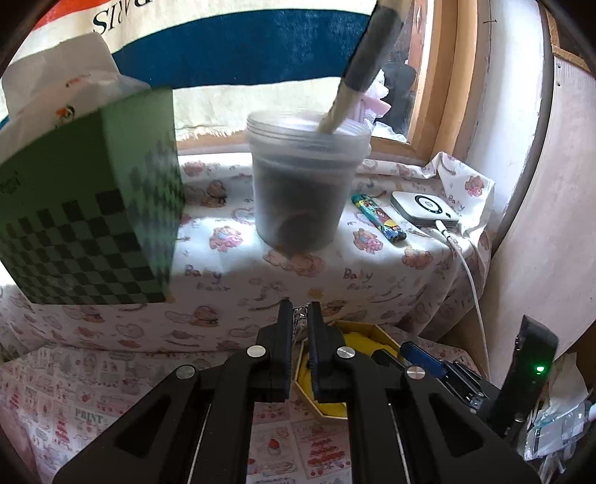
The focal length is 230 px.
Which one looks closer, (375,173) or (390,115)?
(375,173)

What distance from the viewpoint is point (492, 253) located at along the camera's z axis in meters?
0.25

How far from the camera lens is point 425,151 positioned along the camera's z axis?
1.009 feet

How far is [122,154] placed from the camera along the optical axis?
0.259ft

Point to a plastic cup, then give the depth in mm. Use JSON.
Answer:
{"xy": [309, 186], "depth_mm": 153}

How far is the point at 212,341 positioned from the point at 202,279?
0.352 ft

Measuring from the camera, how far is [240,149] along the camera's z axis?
243 millimetres

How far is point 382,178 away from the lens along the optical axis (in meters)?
0.27

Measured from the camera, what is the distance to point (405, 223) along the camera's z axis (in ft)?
0.76

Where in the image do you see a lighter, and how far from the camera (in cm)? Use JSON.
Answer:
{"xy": [378, 216], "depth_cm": 23.3}

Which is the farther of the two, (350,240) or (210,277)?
(350,240)

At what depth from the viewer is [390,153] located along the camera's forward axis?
0.30 meters

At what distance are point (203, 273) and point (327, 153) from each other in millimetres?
124

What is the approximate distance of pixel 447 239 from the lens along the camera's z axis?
0.734ft

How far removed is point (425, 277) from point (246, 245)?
0.21m

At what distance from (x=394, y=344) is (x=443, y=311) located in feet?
0.63

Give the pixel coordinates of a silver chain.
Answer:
(301,317)

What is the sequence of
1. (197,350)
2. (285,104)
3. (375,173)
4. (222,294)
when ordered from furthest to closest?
1. (375,173)
2. (197,350)
3. (222,294)
4. (285,104)

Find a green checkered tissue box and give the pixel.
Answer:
[86, 223]

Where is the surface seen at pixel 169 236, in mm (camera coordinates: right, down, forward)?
(-100, -10, 161)

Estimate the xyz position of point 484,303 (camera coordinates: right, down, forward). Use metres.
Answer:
(0.297, 0.088, 0.263)
